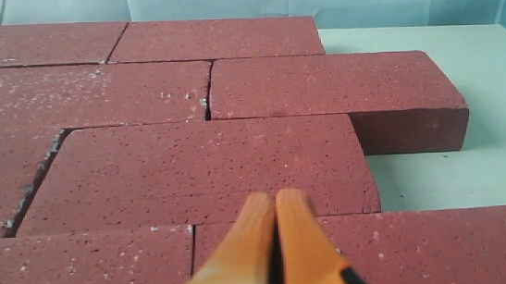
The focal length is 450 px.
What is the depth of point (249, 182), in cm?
33.1
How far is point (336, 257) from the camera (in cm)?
8.5
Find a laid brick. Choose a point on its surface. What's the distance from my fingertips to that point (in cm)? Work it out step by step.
Where the fingertips would meet: pixel (277, 225), depth ≈ 12.0 cm
Laid brick: pixel (191, 172), depth ≈ 34.0 cm
Forward = object depth − fingertip depth = 34.0 − 12.0 = 22.0 cm
Right of the fingertips ≈ -6.4 cm
Down from the fingertips ≈ 1.9 cm
Straight-line distance = √(forward² + right² + down²) = √(22.0² + (-6.4)² + 1.9²) = 23.0 cm
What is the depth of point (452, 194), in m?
0.39
